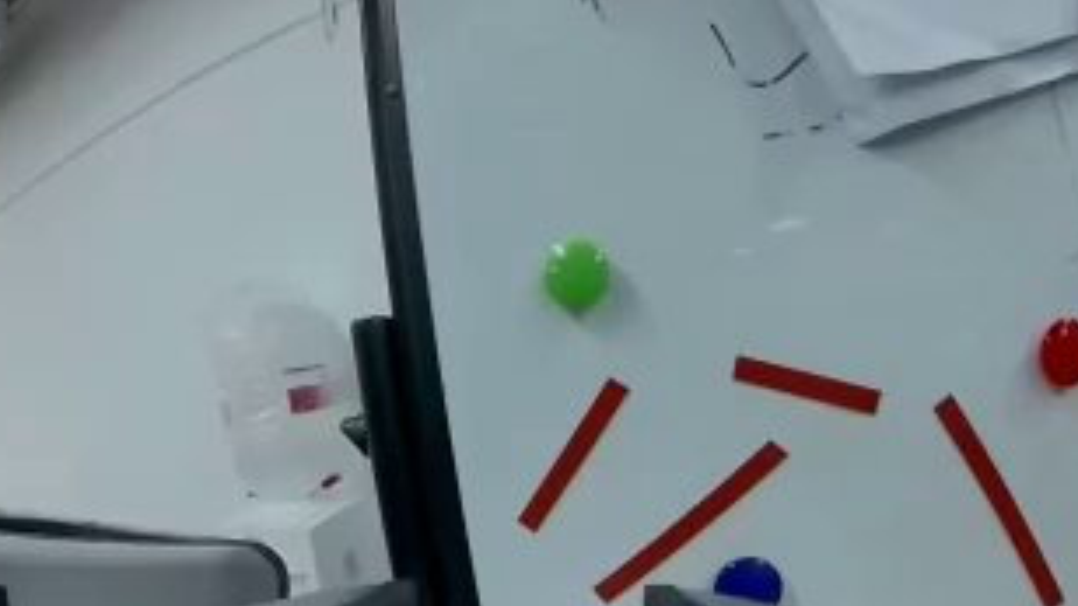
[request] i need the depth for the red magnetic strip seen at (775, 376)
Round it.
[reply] Approximately 8 inches.
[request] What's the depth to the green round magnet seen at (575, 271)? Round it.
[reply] Approximately 9 inches.
